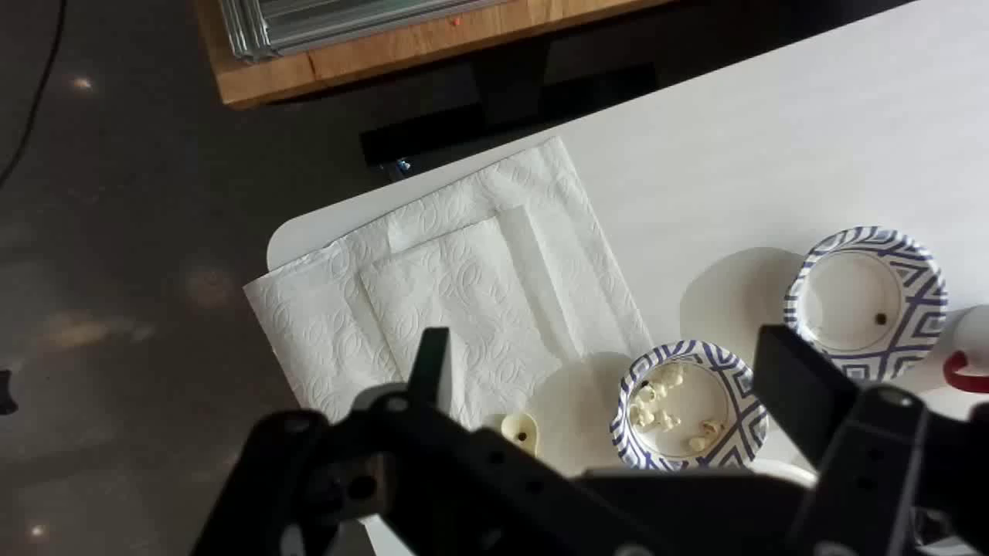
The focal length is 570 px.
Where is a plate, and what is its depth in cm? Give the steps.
Pixel: (867, 296)
Edge pixels: (812, 249), (930, 349)
Span in pixels = √((930 - 812)² + (349 - 249)²) = 155 px
Physical span ≈ 15.1 cm
Distance from the camera = focal length × physical span / span in pixels = 570 × 15.1 / 155 = 55.5 cm
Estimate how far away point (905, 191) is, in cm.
54.9
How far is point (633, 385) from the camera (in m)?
0.544
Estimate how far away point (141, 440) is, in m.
1.399
